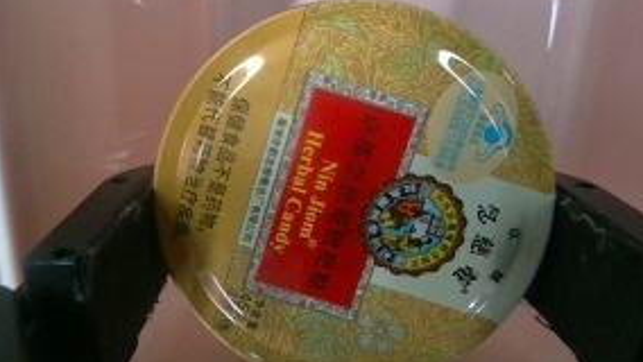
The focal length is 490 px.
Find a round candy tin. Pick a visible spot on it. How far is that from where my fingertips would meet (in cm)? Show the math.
Where the fingertips would meet: pixel (332, 202), depth: about 11.2 cm
Round candy tin: pixel (356, 170), depth: about 8.1 cm
Forward = object depth - fingertip depth = 8.1 - 11.2 = -3.1 cm
Right of the fingertips: about 0.2 cm
Down from the fingertips: about -0.7 cm
Total distance = sqrt(forward^2 + right^2 + down^2) = sqrt((-3.1)^2 + 0.2^2 + (-0.7)^2) = 3.2 cm
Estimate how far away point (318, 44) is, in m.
0.08
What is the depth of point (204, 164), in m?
0.08
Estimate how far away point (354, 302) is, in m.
0.09
